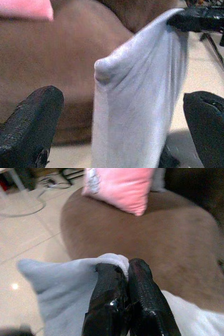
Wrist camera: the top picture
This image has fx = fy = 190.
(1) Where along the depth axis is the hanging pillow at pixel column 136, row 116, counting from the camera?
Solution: about 317 mm
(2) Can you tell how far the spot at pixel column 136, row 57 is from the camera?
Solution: about 262 mm
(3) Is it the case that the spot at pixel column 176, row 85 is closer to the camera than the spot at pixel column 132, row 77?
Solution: no
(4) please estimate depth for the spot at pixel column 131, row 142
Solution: about 343 mm
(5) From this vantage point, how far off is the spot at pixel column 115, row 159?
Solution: about 360 mm
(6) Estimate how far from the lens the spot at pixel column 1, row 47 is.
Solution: about 454 mm
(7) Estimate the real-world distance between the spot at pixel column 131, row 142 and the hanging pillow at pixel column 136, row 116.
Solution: about 57 mm
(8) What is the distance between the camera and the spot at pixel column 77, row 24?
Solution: about 577 mm
